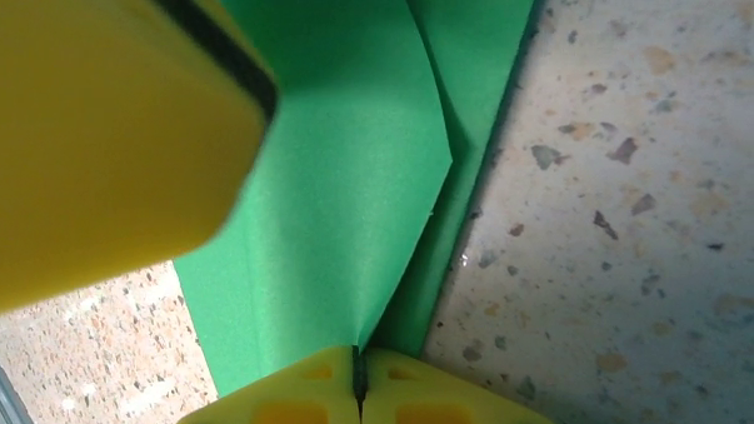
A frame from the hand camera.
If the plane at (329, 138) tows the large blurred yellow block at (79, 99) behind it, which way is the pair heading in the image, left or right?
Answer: right
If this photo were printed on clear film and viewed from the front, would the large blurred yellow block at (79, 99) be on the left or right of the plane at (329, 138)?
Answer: left
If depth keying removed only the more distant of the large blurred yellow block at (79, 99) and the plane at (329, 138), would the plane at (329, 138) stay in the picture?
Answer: no
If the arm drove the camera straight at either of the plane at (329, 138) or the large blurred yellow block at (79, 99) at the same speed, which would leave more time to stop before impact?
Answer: the plane
